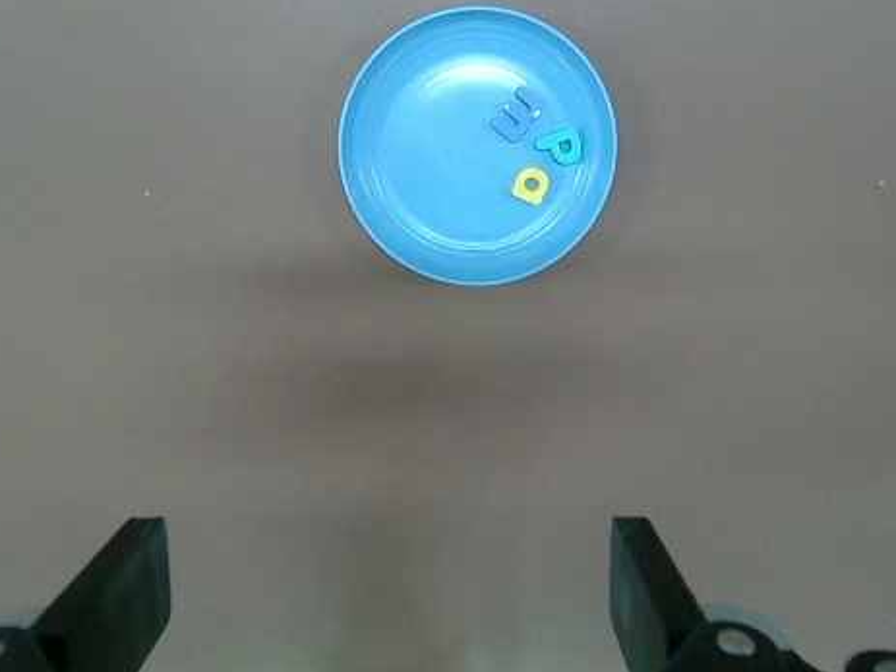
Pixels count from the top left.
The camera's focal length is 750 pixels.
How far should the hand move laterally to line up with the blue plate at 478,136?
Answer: 3.8cm to the right
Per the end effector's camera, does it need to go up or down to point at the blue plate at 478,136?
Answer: Up
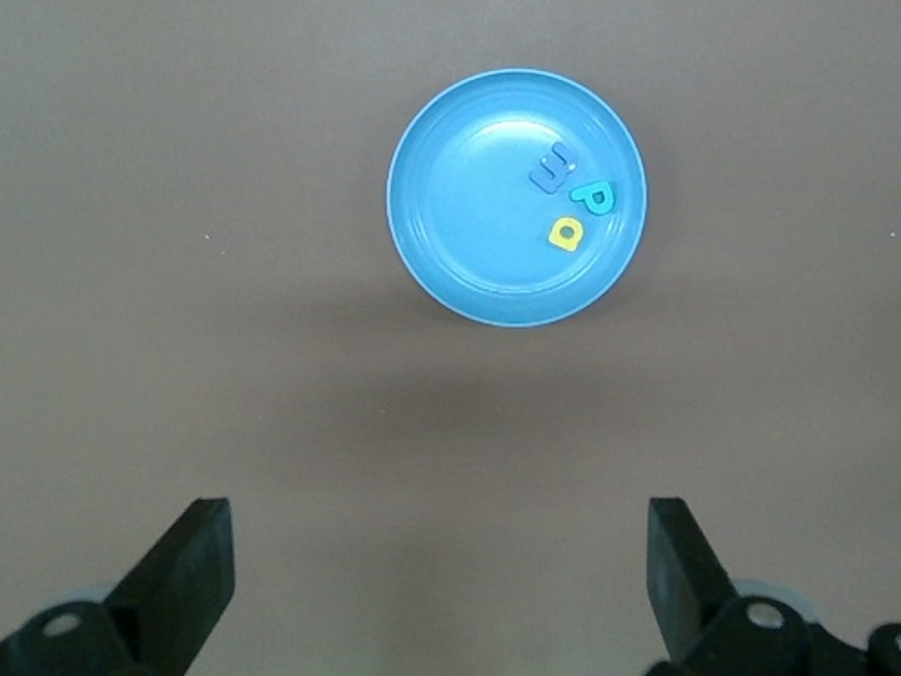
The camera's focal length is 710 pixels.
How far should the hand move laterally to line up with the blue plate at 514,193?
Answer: 3.1cm to the right
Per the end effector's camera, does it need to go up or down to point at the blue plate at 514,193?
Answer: Up
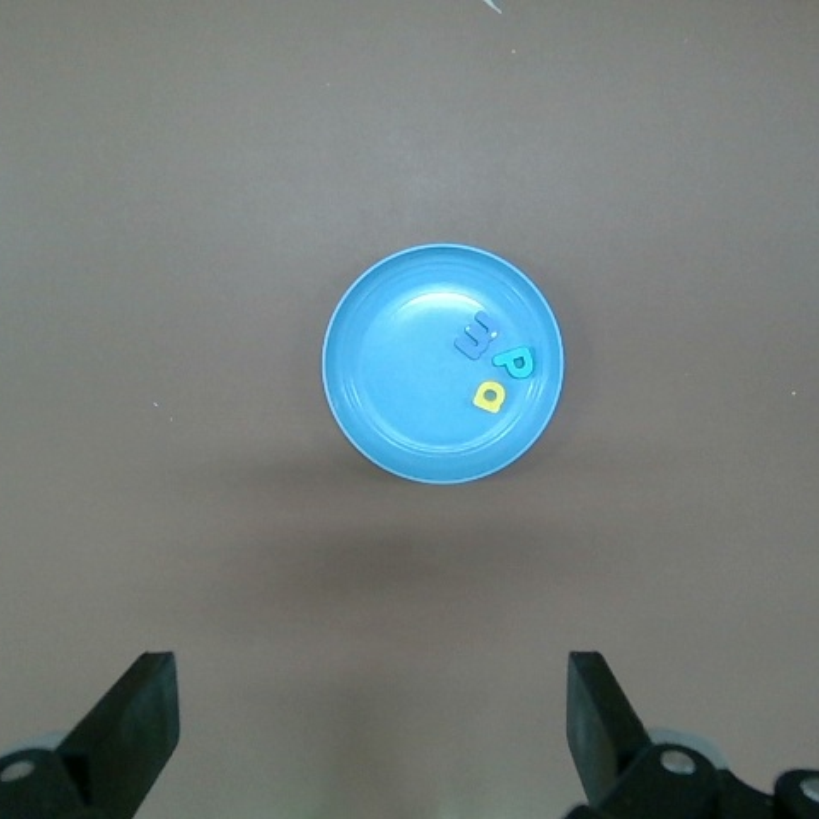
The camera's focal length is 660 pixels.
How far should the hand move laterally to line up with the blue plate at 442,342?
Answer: 3.2cm to the right
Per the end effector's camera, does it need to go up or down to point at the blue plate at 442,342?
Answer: Up
